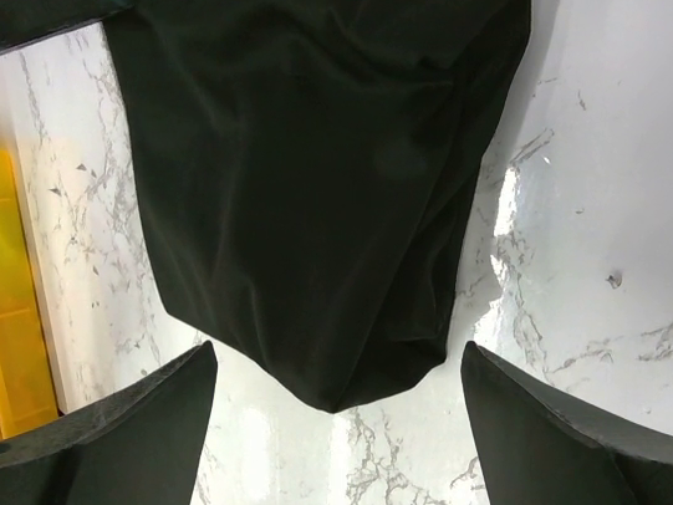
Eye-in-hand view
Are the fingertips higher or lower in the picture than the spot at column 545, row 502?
Higher.
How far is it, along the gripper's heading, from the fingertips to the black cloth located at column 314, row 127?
106mm.
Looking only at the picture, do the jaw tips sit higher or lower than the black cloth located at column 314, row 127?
Lower.
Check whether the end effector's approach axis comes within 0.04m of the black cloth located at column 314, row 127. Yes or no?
Yes.
